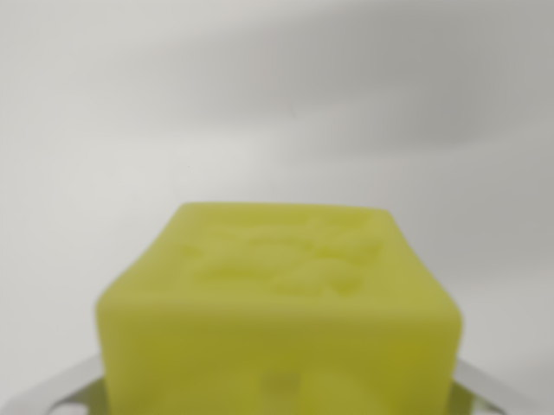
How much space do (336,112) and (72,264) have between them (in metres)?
0.20

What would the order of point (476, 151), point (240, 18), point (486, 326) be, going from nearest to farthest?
point (240, 18) → point (476, 151) → point (486, 326)

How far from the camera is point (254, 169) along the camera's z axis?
28.1 centimetres

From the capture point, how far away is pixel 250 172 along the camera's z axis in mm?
281

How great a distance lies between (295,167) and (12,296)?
21.6 cm

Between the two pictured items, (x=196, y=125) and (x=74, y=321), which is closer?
(x=196, y=125)

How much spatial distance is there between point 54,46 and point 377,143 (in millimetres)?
202

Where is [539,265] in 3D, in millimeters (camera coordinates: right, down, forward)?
(169, 40, 299)

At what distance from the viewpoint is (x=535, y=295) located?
0.30 metres

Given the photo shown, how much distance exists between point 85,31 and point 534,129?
0.28 metres

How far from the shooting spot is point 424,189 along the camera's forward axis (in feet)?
0.93

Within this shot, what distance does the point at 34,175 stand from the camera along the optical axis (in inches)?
11.13

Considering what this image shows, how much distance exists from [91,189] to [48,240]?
4.8 cm

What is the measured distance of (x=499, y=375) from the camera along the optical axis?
32.1 cm

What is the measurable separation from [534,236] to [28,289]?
1.124 feet

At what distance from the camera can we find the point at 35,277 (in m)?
0.30

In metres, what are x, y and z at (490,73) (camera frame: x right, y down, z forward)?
(0.121, -0.079, 0.265)

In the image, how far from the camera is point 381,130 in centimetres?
27.4

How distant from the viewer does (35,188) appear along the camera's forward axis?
0.28 meters

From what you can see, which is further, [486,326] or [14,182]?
[486,326]

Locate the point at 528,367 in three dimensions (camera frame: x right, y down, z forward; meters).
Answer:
(0.173, 0.115, 0.319)

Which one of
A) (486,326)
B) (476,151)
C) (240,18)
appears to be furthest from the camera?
(486,326)

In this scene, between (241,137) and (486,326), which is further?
(486,326)
